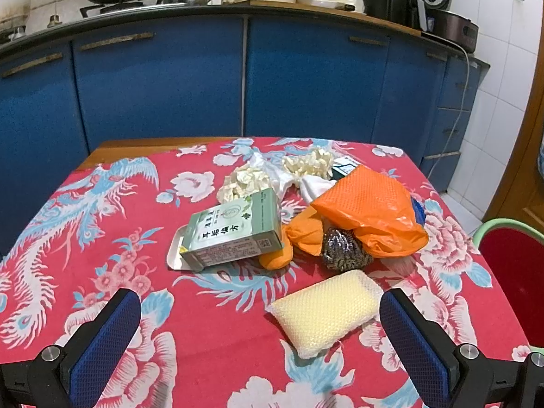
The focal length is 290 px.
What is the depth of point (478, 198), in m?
1.24
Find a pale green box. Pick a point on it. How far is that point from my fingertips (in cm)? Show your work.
Where the fingertips would meet: pixel (262, 283), depth ≈ 13.1 cm
Pale green box: pixel (241, 228), depth ≈ 23.0 cm
Ahead = object depth − fingertip depth = 23.0 − 13.1 = 9.9 cm
Right of the fingertips ≈ -1.7 cm
Down from the fingertips ≈ -1.9 cm
Straight-line distance = √(ahead² + right² + down²) = √(9.9² + (-1.7)² + (-1.9)²) = 10.2 cm
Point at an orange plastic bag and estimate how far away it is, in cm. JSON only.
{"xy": [367, 203], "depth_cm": 24.6}
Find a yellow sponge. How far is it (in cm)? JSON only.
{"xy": [316, 316], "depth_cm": 19.5}
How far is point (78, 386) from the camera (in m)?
0.06
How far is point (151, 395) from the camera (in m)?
0.16
